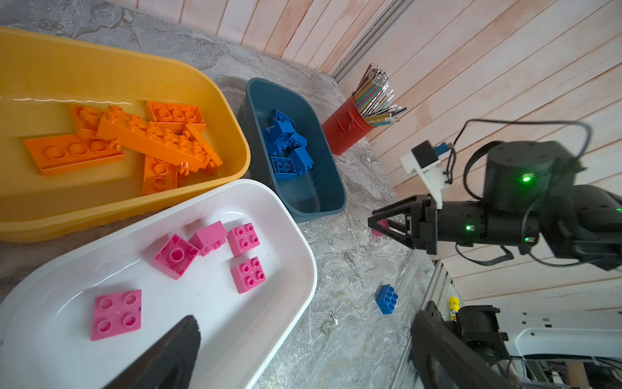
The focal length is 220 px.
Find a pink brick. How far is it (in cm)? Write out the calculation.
Location: (243, 237)
Opposite edges: (238, 227), (247, 250)
Span in pixels = √((247 - 238)² + (250 - 227)²) = 25 px
True span ≈ 3.1 cm
Depth = focal length × true span / span in pixels = 220 × 3.1 / 25 = 27.3 cm
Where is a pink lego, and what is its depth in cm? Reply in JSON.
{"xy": [117, 308], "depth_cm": 18.6}
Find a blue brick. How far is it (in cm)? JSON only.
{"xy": [387, 296], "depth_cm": 44.3}
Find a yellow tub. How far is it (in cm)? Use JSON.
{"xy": [55, 72], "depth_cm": 21.3}
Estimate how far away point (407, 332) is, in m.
0.47
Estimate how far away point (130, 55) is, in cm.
23.9
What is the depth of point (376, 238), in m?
0.54
